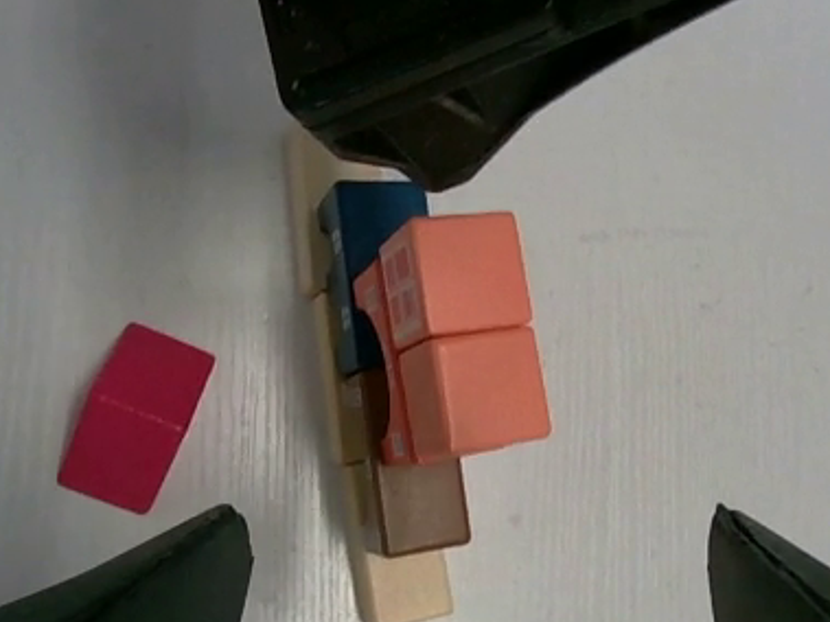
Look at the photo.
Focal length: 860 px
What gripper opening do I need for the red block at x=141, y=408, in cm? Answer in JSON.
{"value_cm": 2.9}
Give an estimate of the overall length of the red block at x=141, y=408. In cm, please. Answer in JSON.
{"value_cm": 5.7}
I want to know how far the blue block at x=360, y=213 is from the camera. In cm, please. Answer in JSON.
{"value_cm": 27.0}
